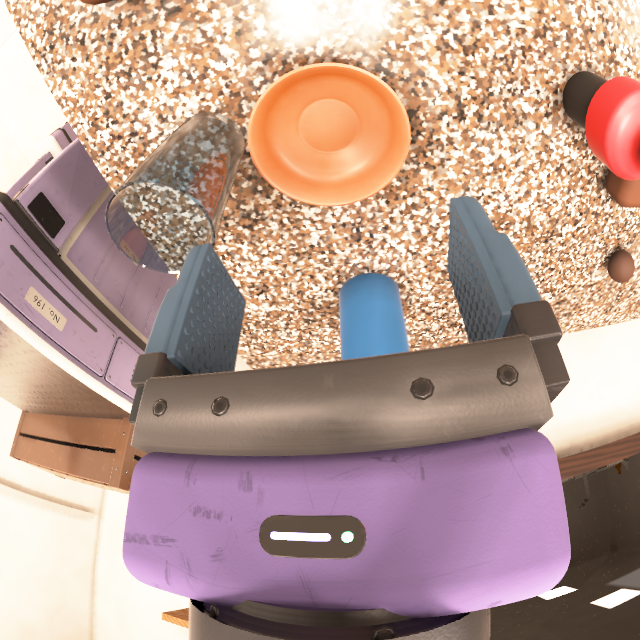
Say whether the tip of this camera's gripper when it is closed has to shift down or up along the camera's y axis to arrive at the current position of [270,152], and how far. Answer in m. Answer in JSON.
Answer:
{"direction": "up", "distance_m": 0.102}

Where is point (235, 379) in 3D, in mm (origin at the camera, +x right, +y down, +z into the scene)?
(-19, 14, 73)

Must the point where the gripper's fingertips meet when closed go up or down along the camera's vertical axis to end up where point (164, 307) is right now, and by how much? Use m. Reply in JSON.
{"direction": "down", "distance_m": 0.022}

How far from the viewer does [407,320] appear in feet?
1.438

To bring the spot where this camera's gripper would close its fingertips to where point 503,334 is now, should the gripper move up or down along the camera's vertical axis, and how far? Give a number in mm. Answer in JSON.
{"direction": "down", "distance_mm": 30}

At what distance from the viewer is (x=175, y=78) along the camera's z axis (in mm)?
190

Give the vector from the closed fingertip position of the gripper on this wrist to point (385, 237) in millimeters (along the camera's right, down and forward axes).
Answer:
(61, -57, 196)

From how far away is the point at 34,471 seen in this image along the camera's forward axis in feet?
4.162

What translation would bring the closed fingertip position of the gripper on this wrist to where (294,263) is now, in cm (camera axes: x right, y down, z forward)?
(-3.3, -3.5, 22.8)

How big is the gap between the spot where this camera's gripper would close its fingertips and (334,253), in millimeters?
220

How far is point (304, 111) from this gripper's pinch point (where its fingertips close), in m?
0.157

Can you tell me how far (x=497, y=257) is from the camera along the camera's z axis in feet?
0.273

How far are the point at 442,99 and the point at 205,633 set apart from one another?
305mm

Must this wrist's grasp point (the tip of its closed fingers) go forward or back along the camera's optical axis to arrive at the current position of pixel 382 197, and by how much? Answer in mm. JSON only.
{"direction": "forward", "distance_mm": 158}

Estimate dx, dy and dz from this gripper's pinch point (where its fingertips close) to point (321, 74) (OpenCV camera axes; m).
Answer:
(-0.005, -0.141, 0.054)

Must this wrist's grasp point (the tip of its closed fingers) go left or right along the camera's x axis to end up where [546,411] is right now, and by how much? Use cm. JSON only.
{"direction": "right", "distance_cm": 3.7}

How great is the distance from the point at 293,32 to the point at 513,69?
0.551 feet

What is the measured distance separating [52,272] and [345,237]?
0.451 metres

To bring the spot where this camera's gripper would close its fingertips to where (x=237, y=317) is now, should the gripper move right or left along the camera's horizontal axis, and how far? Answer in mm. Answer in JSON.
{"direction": "left", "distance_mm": 41}

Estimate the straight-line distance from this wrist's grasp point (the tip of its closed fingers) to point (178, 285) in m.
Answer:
0.060
